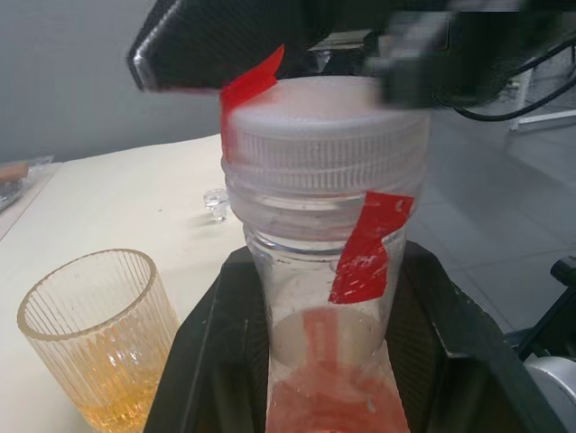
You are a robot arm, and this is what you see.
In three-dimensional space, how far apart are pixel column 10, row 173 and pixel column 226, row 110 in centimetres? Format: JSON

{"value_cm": 59.4}

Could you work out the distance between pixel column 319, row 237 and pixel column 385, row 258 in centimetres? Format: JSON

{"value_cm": 1.3}

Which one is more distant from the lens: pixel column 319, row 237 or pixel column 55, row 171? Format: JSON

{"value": "pixel column 55, row 171"}

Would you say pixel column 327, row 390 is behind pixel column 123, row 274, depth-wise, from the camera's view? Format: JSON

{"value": false}

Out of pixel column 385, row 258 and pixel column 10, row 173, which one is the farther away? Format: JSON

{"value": "pixel column 10, row 173"}

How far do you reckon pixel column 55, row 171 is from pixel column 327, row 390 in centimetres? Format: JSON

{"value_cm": 61.9}

